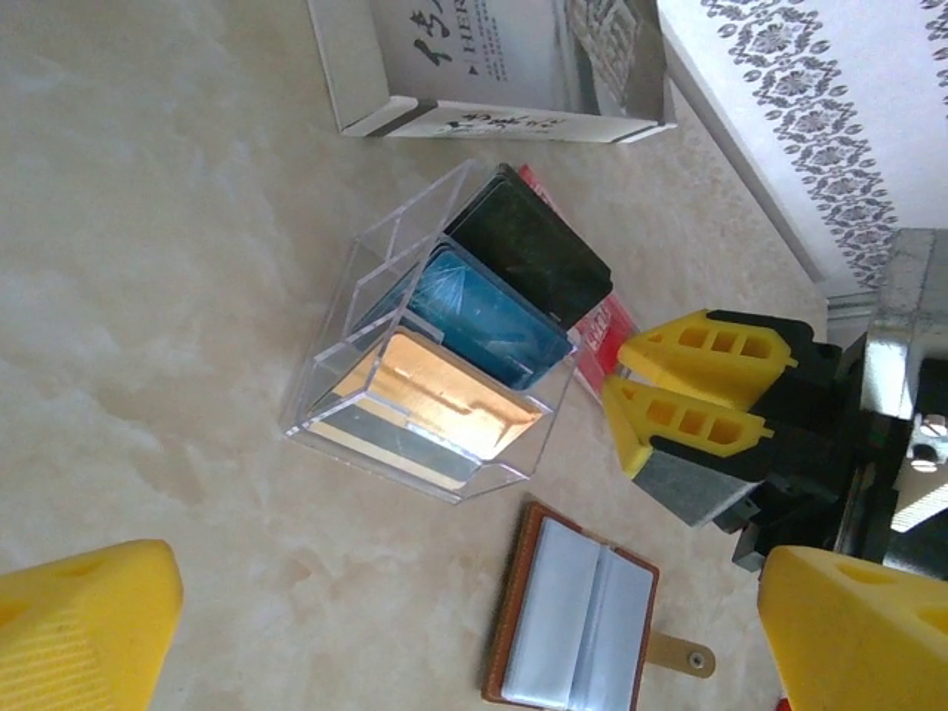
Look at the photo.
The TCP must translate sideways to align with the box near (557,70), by 5 cm right.
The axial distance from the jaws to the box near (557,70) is 28 cm.
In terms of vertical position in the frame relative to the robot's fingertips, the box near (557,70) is further up.
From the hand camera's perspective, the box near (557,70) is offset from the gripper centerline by 8 cm up.
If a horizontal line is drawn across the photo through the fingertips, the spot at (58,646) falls below it.
